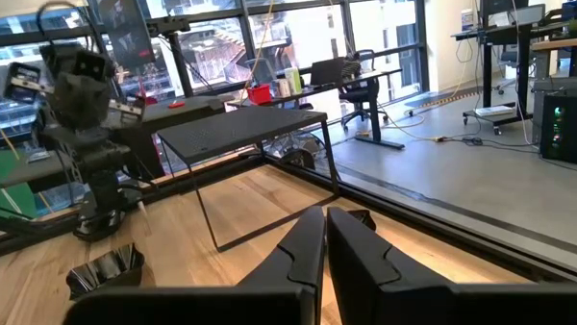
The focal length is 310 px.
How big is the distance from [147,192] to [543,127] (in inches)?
113.31

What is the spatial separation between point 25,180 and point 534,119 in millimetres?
3290

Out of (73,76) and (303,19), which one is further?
(303,19)

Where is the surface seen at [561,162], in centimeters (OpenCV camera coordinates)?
(201.5, 0.4, 222.5)

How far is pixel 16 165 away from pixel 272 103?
1.730 meters

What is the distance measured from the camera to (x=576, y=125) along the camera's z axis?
2157 millimetres

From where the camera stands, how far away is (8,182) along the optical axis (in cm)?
93.4

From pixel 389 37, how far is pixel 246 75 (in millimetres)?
2134

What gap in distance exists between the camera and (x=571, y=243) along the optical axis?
1468 mm

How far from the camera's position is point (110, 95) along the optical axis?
51.9 centimetres

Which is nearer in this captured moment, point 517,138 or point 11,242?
point 11,242

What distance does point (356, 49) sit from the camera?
4144 millimetres

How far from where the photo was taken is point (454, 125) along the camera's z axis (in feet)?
11.343

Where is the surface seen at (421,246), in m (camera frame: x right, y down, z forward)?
(0.164, 0.104, 0.378)

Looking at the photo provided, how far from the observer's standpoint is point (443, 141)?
3075mm

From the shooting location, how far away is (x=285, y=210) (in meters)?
0.549

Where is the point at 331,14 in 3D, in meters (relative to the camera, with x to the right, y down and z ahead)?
(0.543, -1.863, 3.931)

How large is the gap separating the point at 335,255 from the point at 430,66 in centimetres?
500.2

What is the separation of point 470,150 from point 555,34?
1172mm

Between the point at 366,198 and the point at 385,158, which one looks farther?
the point at 385,158

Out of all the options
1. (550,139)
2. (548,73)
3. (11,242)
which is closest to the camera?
(11,242)

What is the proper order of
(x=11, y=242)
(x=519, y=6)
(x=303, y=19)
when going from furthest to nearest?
(x=303, y=19), (x=519, y=6), (x=11, y=242)

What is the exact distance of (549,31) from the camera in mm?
2567
